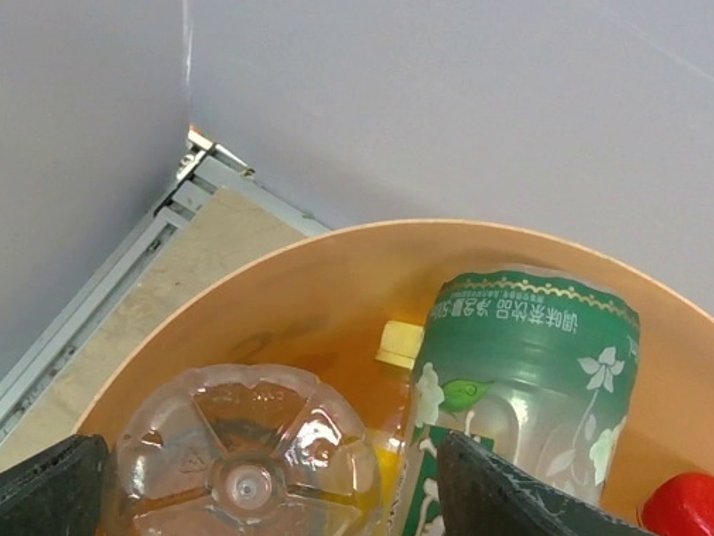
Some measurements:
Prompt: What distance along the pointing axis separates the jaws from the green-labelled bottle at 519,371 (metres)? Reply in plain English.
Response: Projected onto the approach axis, the distance from the fingertips to the green-labelled bottle at 519,371 comes to 0.030 m.

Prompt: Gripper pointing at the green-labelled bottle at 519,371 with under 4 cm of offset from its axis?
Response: nope

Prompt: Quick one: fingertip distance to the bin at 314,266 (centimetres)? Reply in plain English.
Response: The straight-line distance between the gripper tips and the bin at 314,266 is 7.0 cm.

